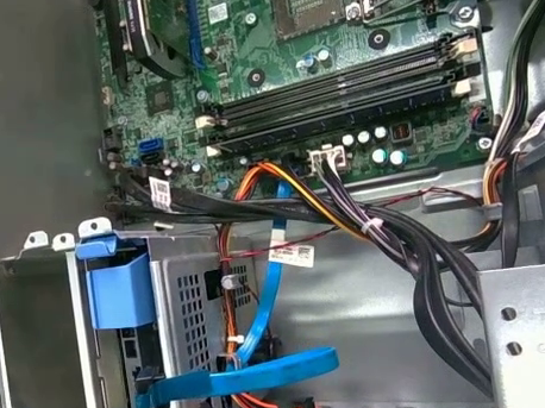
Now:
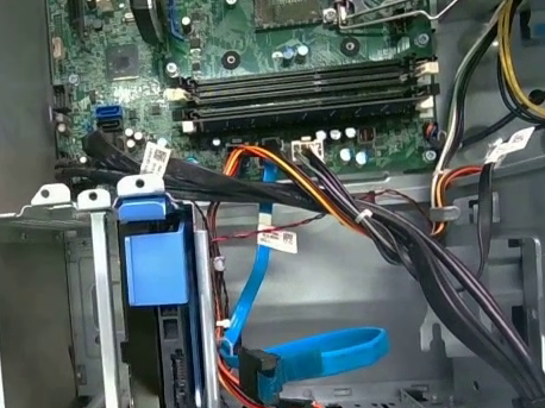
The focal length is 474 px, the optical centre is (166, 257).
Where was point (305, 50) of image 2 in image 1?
[325, 54]
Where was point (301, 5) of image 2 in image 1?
[321, 8]
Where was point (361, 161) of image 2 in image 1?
[396, 161]
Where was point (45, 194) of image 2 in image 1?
[32, 240]
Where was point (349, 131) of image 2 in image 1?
[379, 131]
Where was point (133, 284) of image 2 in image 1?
[96, 311]
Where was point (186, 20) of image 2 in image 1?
[207, 50]
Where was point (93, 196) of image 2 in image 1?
[63, 239]
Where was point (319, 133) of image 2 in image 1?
[346, 138]
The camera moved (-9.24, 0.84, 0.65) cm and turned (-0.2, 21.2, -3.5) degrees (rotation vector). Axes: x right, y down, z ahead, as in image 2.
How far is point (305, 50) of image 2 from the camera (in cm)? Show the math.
Same point in image 1: (325, 54)
Lens distortion: small
With the camera's turn undone = (325, 54) rotated by (0.2, -21.2, 3.5) degrees = (156, 68)
Shift in x = 156 - 305 = -149 px
Pixels from centre = 156 - 166 = -10 px
Depth = (focal length · move right - pixels from centre · move ahead) / shift = (474 · (-9.24) - (-10) · 0.65) / (-149) = (-4379.76 - (-6.5)) / (-149) = -4373.26 / (-149) = 29.4 cm
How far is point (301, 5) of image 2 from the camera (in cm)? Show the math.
Same point in image 1: (321, 8)
Lens distortion: small
With the camera's turn undone = (321, 8) rotated by (0.2, -21.2, 3.5) degrees = (155, 23)
Shift in x = 155 - 301 = -146 px
Pixels from centre = 155 - 166 = -11 px
Depth = (focal length · move right - pixels from centre · move ahead) / shift = (474 · (-9.24) - (-11) · 0.65) / (-146) = (-4379.76 - (-7.15)) / (-146) = -4372.61 / (-146) = 29.9 cm
